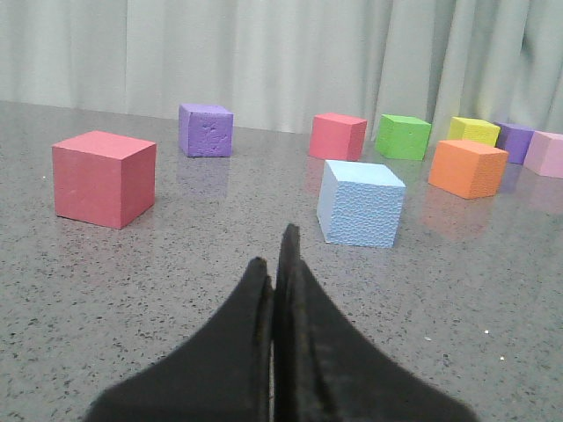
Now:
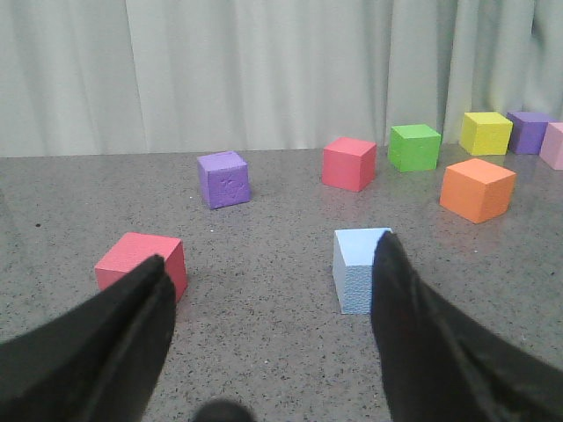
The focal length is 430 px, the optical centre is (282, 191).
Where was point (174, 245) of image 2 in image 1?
[147, 145]
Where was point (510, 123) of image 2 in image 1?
[497, 127]
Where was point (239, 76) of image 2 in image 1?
[234, 46]
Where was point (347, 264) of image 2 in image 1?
[338, 179]
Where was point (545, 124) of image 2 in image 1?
[531, 133]
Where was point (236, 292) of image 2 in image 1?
[209, 215]
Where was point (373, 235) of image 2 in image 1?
[368, 167]
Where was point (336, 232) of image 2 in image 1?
[327, 161]
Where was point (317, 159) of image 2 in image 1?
[302, 140]
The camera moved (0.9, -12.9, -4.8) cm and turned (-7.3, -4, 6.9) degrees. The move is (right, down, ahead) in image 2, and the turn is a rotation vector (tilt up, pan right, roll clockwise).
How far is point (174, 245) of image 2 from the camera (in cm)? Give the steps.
Same point in image 1: (147, 145)
Lens distortion: small
With the camera's turn undone = (147, 145) rotated by (7.3, 4, -6.9) degrees = (169, 105)
Disparity in y = 105 − 245 = -140 px
Pixels from centre = 105 − 191 = -86 px
Depth = (focal length × move down − pixels from centre × move ahead) / disparity = (430 × (-12.9) − (-86) × (-4.8)) / (-140) = (-5547 − 412.8) / (-140) = -5959.8 / (-140) = 42.6 cm
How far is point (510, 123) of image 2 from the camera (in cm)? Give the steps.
Same point in image 1: (497, 127)
Lens distortion: small
With the camera's turn undone = (497, 127) rotated by (7.3, 4, -6.9) degrees = (530, 37)
Disparity in y = 37 − 123 = -86 px
Pixels from centre = 37 − 191 = -154 px
Depth = (focal length × move down − pixels from centre × move ahead) / disparity = (430 × (-12.9) − (-154) × (-4.8)) / (-86) = (-5547 − 739.2) / (-86) = -6286.2 / (-86) = 73.1 cm
